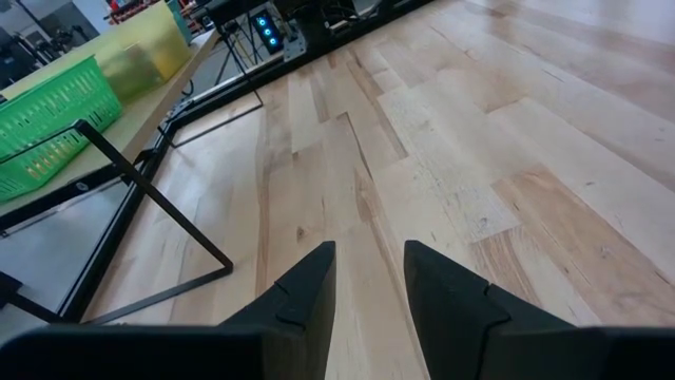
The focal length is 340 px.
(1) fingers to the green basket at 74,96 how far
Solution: 11.4 in in a straight line.
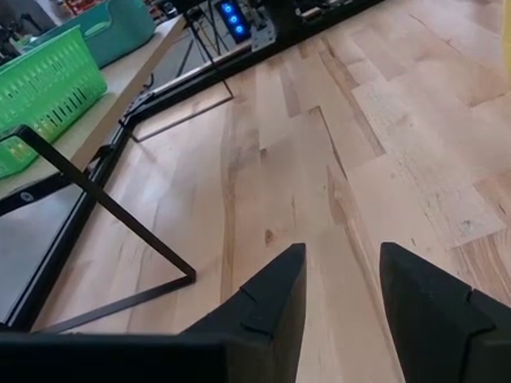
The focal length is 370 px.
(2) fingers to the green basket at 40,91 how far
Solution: 11.6 in in a straight line.
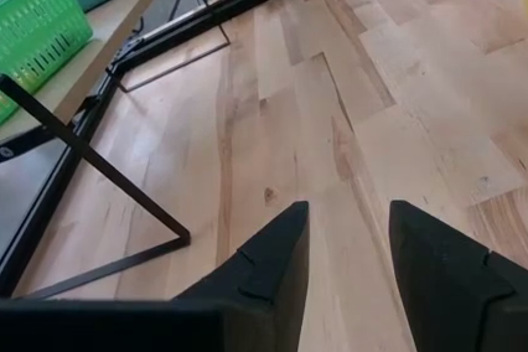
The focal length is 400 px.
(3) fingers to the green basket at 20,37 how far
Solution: 11.6 in in a straight line.
